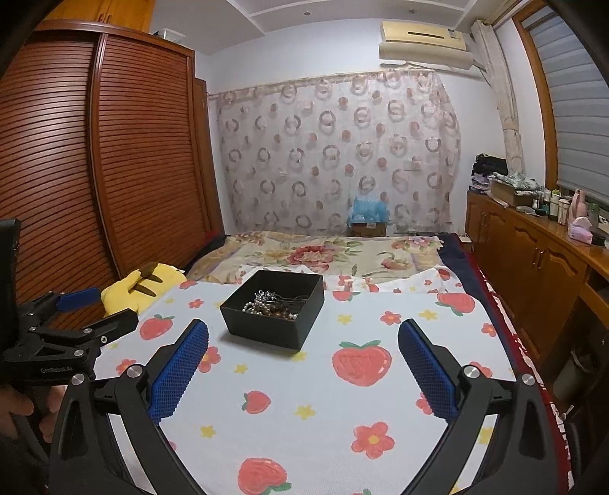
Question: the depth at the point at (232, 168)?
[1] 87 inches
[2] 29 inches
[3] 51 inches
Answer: [1]

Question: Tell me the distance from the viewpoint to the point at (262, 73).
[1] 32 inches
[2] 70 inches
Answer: [2]

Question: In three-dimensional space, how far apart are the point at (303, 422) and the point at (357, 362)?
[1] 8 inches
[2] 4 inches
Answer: [2]

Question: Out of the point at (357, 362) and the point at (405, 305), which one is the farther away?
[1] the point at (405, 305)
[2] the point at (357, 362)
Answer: [1]

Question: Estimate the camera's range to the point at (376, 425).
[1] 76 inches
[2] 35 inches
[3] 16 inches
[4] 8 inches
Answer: [4]

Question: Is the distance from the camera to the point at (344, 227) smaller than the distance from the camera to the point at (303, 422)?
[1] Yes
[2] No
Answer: [2]

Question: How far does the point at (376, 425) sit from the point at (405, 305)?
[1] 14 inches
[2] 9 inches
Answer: [2]

